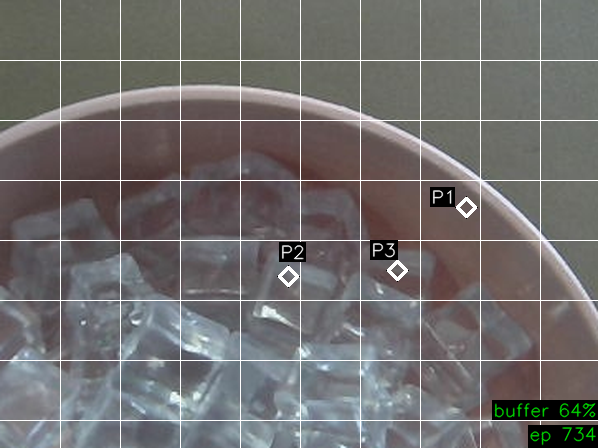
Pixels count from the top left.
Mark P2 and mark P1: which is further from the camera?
mark P2
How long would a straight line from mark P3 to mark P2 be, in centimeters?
3.1
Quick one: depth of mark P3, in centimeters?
21.7
